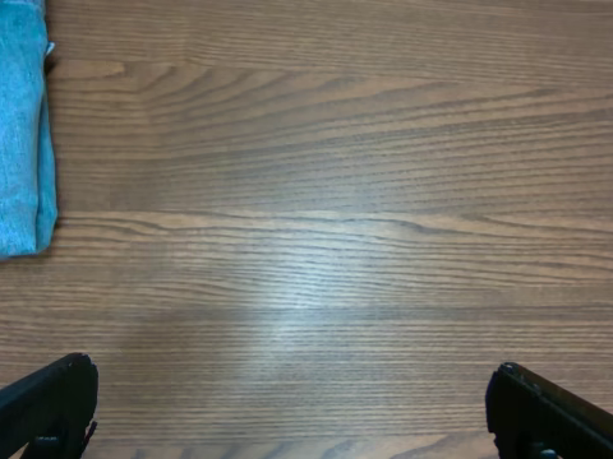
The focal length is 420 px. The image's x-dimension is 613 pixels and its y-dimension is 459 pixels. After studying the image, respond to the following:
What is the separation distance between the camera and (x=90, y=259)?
0.288 meters

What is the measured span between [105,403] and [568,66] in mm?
473

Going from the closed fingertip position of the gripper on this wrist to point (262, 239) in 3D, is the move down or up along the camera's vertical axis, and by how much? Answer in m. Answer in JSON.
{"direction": "up", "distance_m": 0.027}

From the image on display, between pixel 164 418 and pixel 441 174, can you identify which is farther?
pixel 441 174

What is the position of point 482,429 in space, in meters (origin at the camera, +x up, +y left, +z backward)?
(-0.145, -0.127, -0.302)

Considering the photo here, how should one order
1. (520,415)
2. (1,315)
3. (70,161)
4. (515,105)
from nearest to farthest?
(520,415)
(1,315)
(70,161)
(515,105)

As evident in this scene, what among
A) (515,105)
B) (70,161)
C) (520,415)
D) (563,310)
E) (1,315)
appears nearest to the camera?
(520,415)

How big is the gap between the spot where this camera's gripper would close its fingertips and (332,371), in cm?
21.2

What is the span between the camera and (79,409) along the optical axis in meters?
0.088

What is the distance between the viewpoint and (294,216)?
1.036ft

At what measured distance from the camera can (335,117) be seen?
33.9 cm

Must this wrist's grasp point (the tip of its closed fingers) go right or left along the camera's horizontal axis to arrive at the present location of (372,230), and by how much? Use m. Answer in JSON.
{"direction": "right", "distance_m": 0.054}

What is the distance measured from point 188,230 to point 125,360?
0.099m

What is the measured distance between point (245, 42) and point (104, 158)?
149 mm

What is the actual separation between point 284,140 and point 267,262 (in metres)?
0.098

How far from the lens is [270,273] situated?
30.4cm

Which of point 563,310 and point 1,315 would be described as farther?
point 563,310

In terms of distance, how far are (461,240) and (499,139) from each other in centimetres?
9.9

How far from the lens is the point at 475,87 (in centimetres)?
36.5

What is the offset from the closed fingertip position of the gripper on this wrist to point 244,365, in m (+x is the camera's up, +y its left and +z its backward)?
(-0.061, 0.040, -0.192)

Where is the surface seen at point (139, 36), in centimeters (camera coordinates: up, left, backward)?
(15.7, 13.5, -33.1)

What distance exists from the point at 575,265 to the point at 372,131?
0.198 metres

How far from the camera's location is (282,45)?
13.66 inches

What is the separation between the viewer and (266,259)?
12.03 inches

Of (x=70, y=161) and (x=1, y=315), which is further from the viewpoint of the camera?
(x=70, y=161)

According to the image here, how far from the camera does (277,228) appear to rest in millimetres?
312

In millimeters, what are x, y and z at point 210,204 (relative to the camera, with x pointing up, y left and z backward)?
(19, 72, -309)
